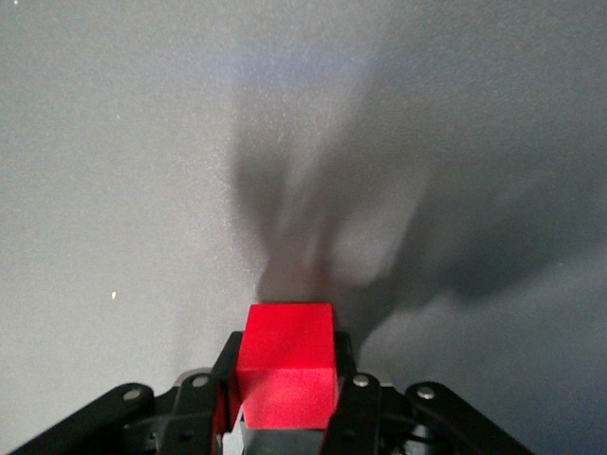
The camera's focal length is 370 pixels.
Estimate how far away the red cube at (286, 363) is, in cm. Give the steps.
True size ≈ 4.7 cm
Edge pixels: (286, 303), (286, 428)
Size in the image = 428 − 303 = 125 px
Depth = focal length × true size ÷ size in the image = 370 × 4.7 ÷ 125 = 13.9 cm
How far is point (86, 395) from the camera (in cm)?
22.6
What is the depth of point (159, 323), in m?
0.18
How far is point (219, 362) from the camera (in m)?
0.13
